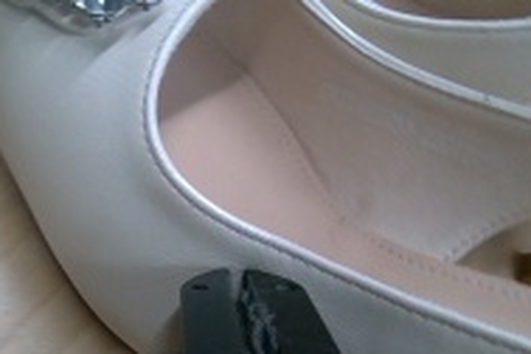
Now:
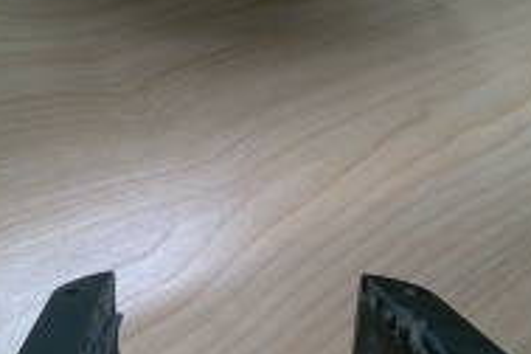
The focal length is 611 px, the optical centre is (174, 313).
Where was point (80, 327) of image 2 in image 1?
on the gripper
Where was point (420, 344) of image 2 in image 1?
on the gripper
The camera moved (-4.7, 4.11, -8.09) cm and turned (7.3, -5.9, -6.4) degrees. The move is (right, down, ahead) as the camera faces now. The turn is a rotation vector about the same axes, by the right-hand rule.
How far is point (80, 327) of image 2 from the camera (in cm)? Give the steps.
Same point in image 1: it moves with the camera, so can't triangulate
Depth by eye ≈ 8.6 cm
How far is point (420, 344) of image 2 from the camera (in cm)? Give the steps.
Same point in image 1: it moves with the camera, so can't triangulate
Depth by eye ≈ 8.4 cm
